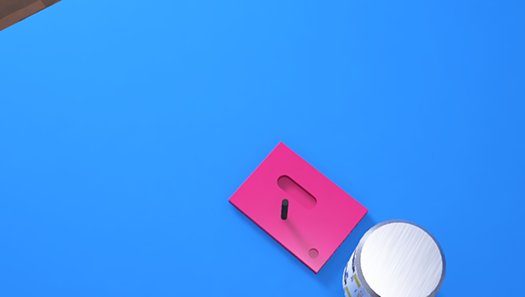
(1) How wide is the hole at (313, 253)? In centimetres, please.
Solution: 1.0
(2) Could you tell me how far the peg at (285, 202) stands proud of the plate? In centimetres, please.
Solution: 5.2
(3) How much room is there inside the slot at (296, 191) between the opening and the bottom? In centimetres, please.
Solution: 0.8
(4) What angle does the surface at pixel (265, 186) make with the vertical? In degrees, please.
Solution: 90
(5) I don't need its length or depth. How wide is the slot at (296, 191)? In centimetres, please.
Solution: 1.5
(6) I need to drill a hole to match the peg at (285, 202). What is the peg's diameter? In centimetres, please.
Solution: 0.6
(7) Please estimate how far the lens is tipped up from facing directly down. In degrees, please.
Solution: 21
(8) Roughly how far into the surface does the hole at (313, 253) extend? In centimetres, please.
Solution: 0.4
